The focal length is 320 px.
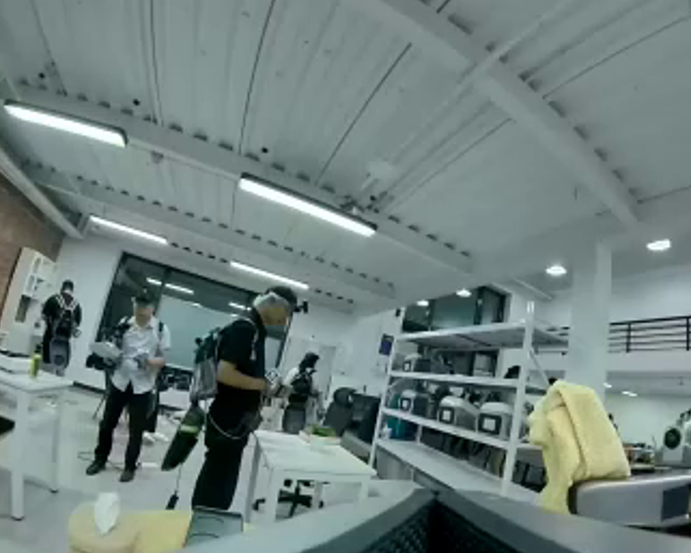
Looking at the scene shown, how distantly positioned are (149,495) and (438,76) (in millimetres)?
3602

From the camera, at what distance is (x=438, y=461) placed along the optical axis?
2.901 m

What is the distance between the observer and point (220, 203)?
4.216m

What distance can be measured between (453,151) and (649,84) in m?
1.346

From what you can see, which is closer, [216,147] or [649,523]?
[649,523]

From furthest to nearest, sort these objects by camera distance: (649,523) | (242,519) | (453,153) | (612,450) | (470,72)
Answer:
(453,153) > (470,72) > (242,519) > (612,450) > (649,523)

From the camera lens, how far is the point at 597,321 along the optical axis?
2.004 meters

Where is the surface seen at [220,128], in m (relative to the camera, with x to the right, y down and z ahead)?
(-1.082, -1.263, 2.770)

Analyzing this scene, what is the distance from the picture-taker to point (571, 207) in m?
2.309

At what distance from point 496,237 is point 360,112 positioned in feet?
6.129

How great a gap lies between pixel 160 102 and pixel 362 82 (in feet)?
5.727

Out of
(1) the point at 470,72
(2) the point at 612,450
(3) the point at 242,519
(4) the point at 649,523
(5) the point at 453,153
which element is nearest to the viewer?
(4) the point at 649,523

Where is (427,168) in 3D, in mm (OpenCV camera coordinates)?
(622, -877, 2552)

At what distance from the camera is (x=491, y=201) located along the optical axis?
104.33 inches

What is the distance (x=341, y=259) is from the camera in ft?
16.674

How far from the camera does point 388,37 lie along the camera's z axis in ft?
5.357

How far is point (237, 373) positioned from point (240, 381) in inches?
1.97

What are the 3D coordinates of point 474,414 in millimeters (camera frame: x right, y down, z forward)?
(1047, 1142, 2394)

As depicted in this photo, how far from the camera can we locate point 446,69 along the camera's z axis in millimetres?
1693

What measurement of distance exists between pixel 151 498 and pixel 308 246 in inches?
142.71

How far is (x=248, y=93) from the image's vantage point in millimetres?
2320

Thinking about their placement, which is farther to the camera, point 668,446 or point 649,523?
point 668,446

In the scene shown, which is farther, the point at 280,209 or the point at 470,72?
the point at 280,209
